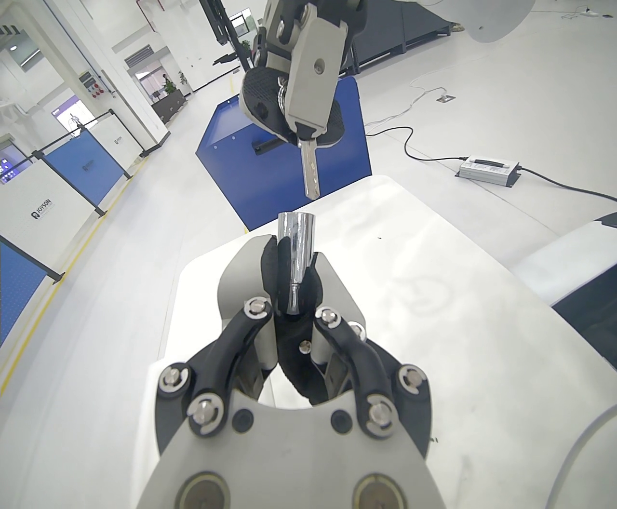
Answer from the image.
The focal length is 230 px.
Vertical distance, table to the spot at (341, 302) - 247 millimeters
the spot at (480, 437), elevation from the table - 0 millimeters
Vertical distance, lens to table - 331 millimeters
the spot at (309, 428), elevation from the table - 264 millimeters
